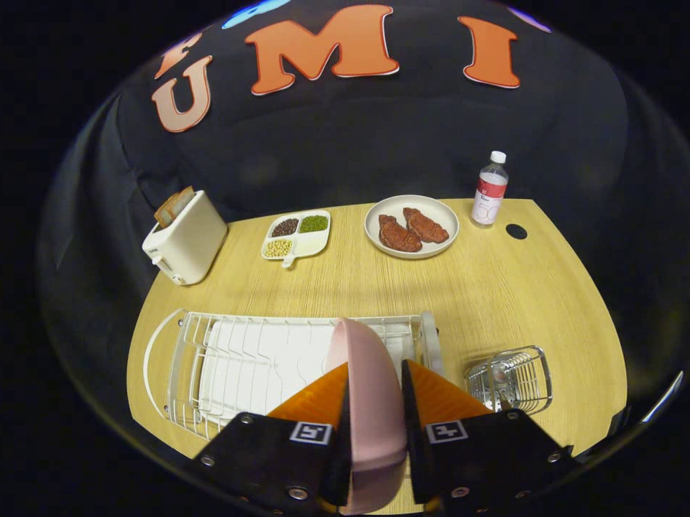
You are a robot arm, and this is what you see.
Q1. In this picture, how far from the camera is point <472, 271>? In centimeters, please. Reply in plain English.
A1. Relative to the camera, point <472, 271> sits at a depth of 37.5 centimeters.

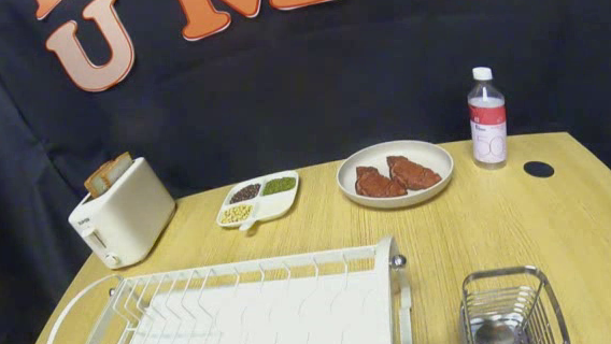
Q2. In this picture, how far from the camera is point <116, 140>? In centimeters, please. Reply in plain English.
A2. Relative to the camera, point <116, 140> sits at a depth of 87.9 centimeters.

